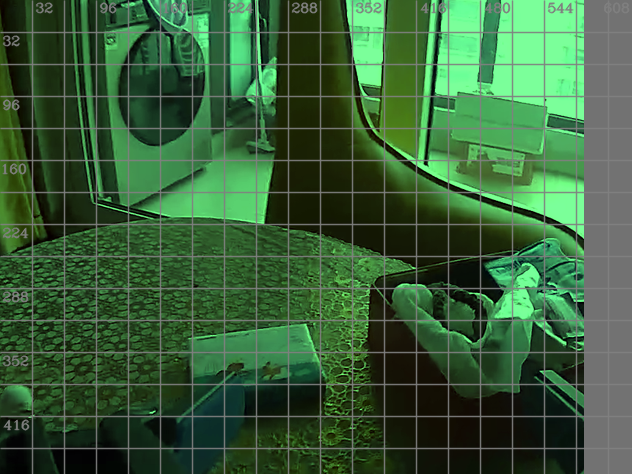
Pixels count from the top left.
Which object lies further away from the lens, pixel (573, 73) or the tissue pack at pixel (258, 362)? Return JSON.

{"estimate": "pixel (573, 73)"}

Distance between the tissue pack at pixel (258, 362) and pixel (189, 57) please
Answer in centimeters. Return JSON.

{"estimate_cm": 189.9}

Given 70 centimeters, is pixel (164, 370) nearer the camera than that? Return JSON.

{"estimate": true}

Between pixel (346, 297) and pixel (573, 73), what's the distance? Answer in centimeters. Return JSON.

{"estimate_cm": 222.7}

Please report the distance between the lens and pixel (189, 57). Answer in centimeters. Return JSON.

{"estimate_cm": 213.1}

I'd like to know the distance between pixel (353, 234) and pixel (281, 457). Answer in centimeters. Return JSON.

{"estimate_cm": 59.7}

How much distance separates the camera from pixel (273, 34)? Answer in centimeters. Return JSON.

{"estimate_cm": 280.4}

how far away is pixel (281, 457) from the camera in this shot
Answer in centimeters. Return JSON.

{"estimate_cm": 40.2}

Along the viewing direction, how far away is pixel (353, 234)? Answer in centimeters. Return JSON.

{"estimate_cm": 96.0}

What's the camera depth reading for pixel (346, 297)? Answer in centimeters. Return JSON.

{"estimate_cm": 59.9}

